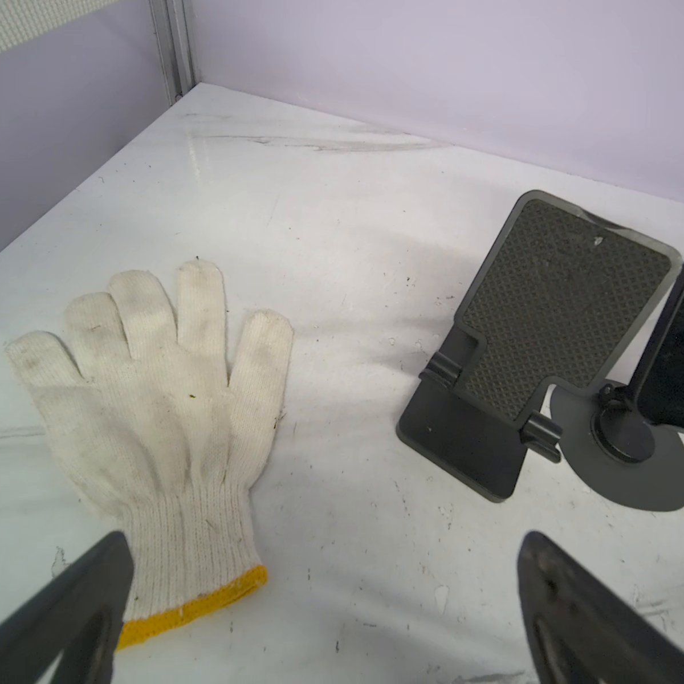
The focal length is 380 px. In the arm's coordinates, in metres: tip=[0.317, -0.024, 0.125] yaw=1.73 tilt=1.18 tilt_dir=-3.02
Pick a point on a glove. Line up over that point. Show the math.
Glove: pixel (161, 435)
Going straight down, the gripper lands at: (309, 614)
Error right in the picture ≈ -0.082 m
Error up in the picture ≈ 0.073 m
Picture right, in the arm's axes = (cos(yaw), sin(yaw)) = (cos(1.73), sin(1.73)) = (-0.159, 0.987)
Picture up, in the arm's axes = (-sin(yaw), cos(yaw)) = (-0.987, -0.159)
Move = error right · picture right + error up · picture up = -0.082 · (-0.159, 0.987) + 0.073 · (-0.987, -0.159) = (-0.059, -0.093) m
Target = tip + move = (0.317, -0.024) + (-0.059, -0.093) = (0.258, -0.117) m
Distance to move = √((-0.059)² + (-0.093)²) = 0.110 m
Already lined up (within 0.02 m)? 0.110 ≥ 0.02, so no
